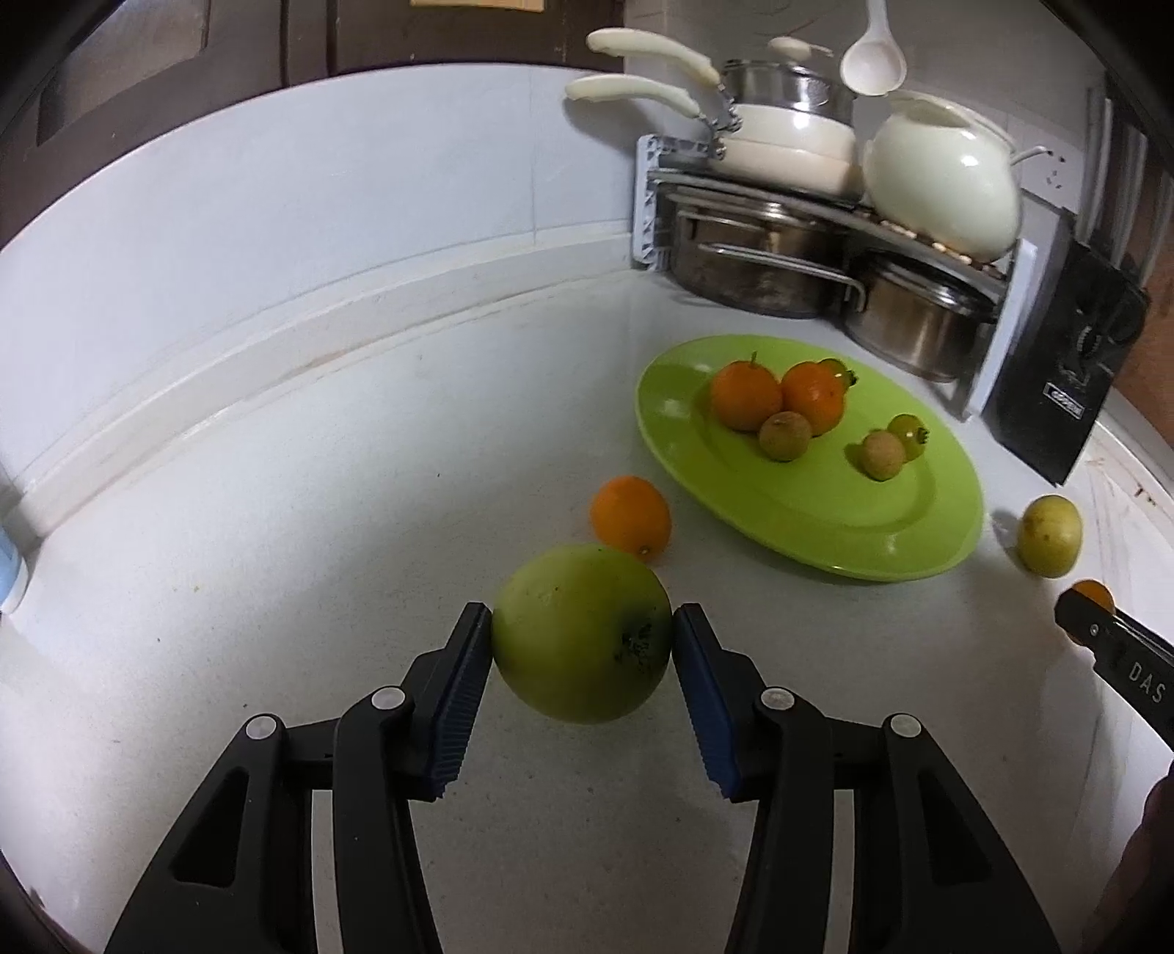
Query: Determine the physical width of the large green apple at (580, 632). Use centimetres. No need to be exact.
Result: 4 cm.
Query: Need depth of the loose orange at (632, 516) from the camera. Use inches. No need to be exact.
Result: 7 in.
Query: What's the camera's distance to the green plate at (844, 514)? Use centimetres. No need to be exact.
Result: 20 cm.
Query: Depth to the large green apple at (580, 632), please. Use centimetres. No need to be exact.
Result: 10 cm.
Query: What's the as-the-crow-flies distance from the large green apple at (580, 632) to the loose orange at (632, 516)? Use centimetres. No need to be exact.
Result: 8 cm.
